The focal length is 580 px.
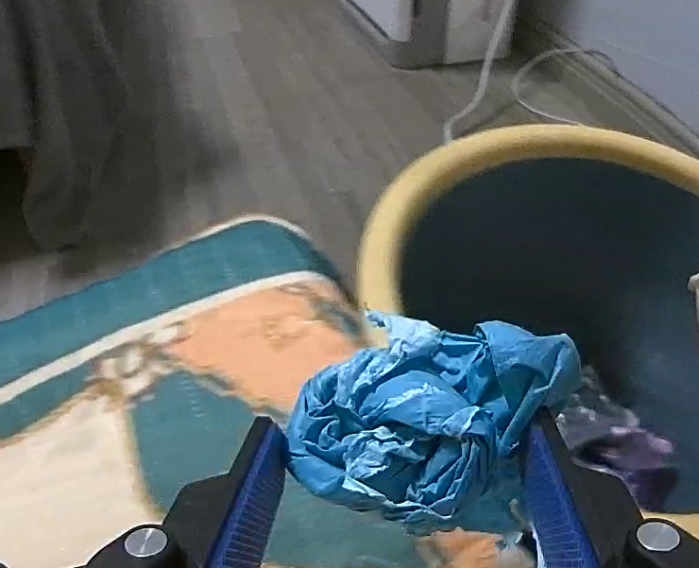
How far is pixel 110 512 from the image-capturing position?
0.653 ft

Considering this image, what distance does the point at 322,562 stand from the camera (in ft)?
0.604

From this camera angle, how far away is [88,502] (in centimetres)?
20.2

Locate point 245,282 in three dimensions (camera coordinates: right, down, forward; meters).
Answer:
(-0.050, -0.001, 0.274)

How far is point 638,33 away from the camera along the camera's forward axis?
2.435ft

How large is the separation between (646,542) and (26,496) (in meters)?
0.228

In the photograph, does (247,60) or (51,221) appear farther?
(247,60)

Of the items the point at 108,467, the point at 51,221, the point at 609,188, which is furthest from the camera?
the point at 51,221

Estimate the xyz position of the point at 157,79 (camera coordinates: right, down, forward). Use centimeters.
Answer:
(-35.0, -36.2, 95.9)

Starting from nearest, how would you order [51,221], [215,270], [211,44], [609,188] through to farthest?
[215,270]
[609,188]
[51,221]
[211,44]

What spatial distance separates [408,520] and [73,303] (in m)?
0.211

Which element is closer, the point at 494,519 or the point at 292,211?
the point at 494,519

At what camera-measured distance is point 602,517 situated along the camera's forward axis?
3.06 inches

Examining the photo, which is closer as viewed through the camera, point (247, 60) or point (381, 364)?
point (381, 364)

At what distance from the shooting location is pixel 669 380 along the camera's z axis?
37.8 centimetres

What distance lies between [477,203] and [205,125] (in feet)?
2.047

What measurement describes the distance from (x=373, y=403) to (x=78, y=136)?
681mm

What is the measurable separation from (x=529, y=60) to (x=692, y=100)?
37.6cm

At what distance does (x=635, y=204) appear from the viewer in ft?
1.100

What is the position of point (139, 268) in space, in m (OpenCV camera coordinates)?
(-0.105, -0.007, 0.277)

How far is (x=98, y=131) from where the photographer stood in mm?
711

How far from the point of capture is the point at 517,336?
0.118m

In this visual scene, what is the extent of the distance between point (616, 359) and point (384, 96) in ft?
2.021
